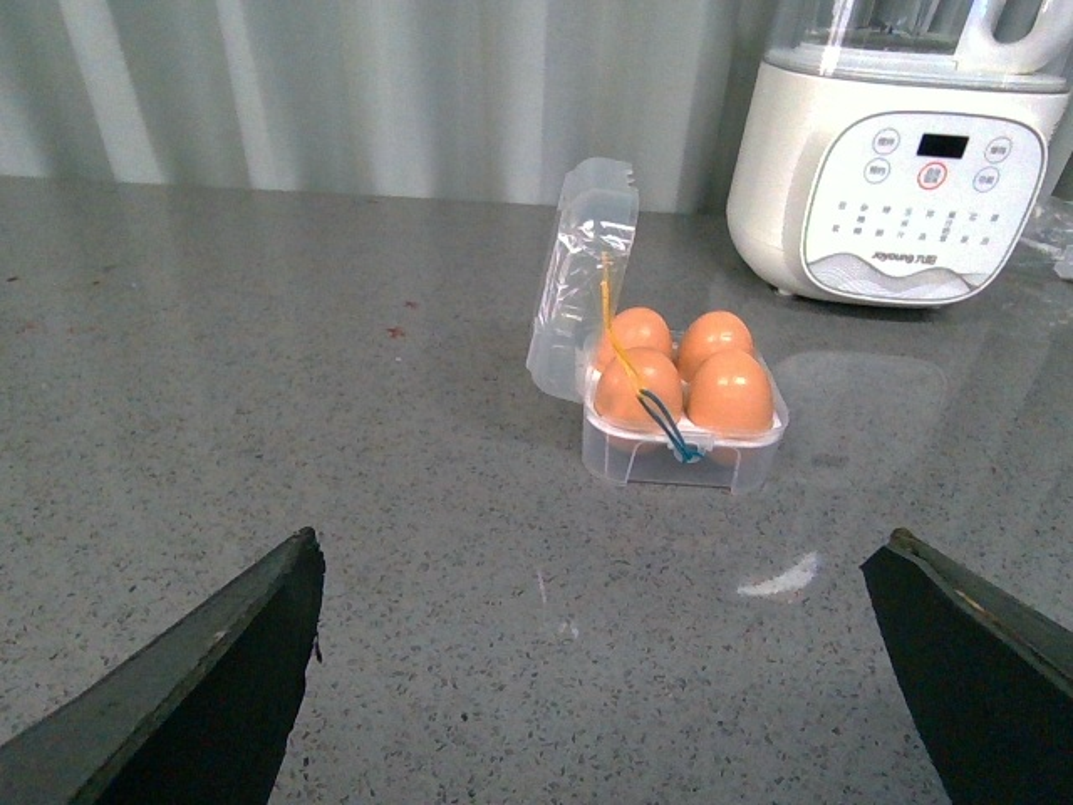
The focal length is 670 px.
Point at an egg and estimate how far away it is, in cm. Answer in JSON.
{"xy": [731, 401], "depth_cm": 31.0}
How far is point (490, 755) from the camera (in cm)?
21.3
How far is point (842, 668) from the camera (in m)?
0.248
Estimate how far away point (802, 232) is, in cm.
49.0
